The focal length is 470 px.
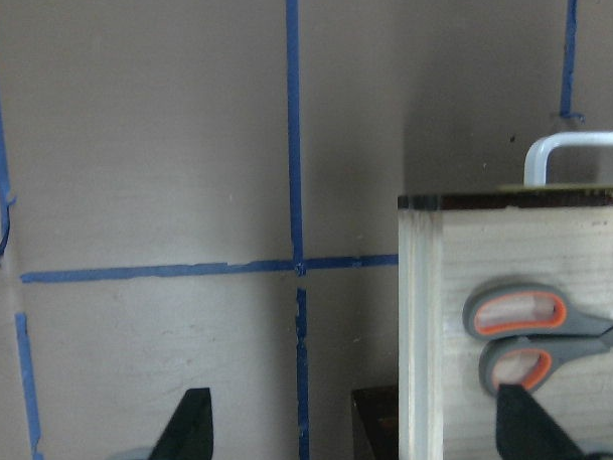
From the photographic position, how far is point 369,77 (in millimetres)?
398

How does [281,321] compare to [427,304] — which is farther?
[281,321]

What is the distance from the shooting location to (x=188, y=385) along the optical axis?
427mm

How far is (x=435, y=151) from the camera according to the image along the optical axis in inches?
16.23

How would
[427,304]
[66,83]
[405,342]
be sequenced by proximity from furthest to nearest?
[66,83], [405,342], [427,304]

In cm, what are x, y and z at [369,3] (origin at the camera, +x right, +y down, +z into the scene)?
(5.3, -18.9, 38.8)

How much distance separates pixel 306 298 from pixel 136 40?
0.848 feet

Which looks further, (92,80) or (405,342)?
(92,80)

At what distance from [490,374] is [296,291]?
17.6 cm

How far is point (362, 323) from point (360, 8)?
0.28 metres

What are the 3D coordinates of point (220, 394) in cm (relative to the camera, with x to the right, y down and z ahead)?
(-7.9, 15.1, 43.0)

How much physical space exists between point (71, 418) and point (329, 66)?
0.39 meters

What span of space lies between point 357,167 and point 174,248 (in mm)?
174

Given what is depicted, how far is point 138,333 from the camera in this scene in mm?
415

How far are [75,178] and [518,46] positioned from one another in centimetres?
39.5

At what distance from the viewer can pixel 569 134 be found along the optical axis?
275 millimetres

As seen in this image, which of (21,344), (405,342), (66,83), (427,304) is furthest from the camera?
(21,344)

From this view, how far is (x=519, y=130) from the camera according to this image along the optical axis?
1.363 ft

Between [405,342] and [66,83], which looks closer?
[405,342]

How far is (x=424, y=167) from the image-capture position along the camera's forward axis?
414 mm

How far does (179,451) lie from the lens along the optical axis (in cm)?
11.4

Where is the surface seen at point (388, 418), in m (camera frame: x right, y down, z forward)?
(0.068, 0.158, 0.390)

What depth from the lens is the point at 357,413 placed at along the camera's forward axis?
404 mm
